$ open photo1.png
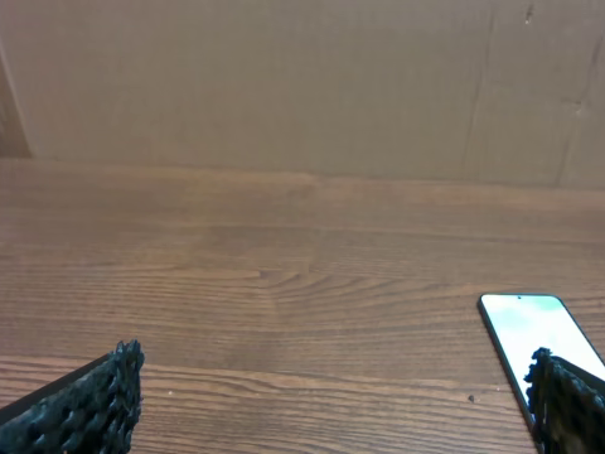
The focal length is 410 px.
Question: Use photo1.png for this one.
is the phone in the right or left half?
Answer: Right.

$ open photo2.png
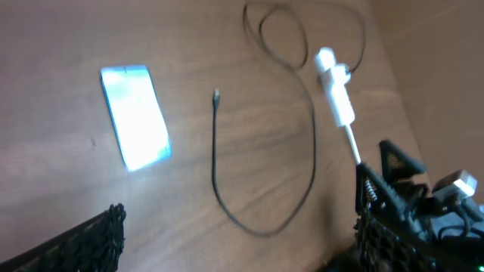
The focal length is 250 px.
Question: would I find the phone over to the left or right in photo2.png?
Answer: Left.

